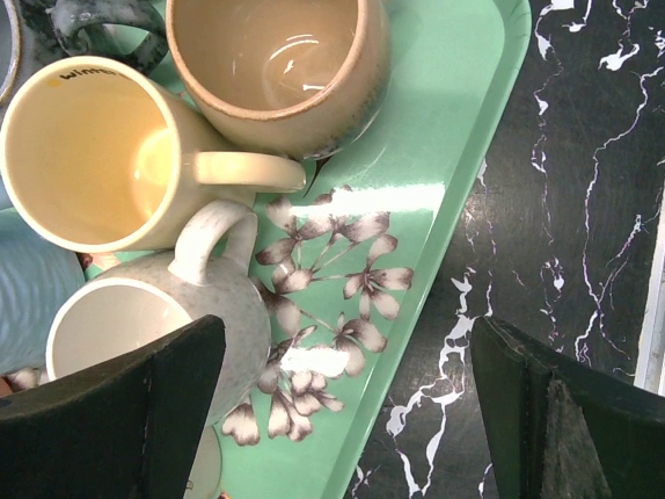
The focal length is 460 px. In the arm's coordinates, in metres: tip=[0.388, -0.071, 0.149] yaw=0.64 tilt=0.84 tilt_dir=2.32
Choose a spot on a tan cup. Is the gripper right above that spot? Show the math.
Tan cup: at (284, 70)
Where the gripper would land: (377, 290)
Error right in the image ≈ -0.053 m
Error up in the image ≈ 0.128 m
Image right, in the arm's axes = (cos(yaw), sin(yaw)) = (cos(0.64), sin(0.64)) = (0.802, 0.597)
Image up, in the arm's axes = (-sin(yaw), cos(yaw)) = (-0.597, 0.802)
Move = error right * image right + error up * image up = -0.053 * (0.802, 0.597) + 0.128 * (-0.597, 0.802) = (-0.119, 0.071) m
Goal = tip + move = (0.388, -0.071) + (-0.119, 0.071) = (0.269, 0.000) m
Distance to move = sqrt((-0.119)^2 + 0.071^2) = 0.139 m
Lined up (within 0.02 m)? 0.139 >= 0.02, so no
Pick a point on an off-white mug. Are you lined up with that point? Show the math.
Off-white mug: at (117, 296)
Where the gripper would land: (377, 290)
Error right in the image ≈ -0.119 m
Error up in the image ≈ 0.001 m
Image right, in the arm's axes = (cos(yaw), sin(yaw)) = (cos(0.64), sin(0.64)) = (0.802, 0.597)
Image up, in the arm's axes = (-sin(yaw), cos(yaw)) = (-0.597, 0.802)
Move = error right * image right + error up * image up = -0.119 * (0.802, 0.597) + 0.001 * (-0.597, 0.802) = (-0.096, -0.070) m
Goal = tip + move = (0.388, -0.071) + (-0.096, -0.070) = (0.292, -0.141) m
Distance to move = sqrt((-0.096)^2 + (-0.070)^2) = 0.119 m
Lined up (within 0.02 m)? 0.119 >= 0.02, so no
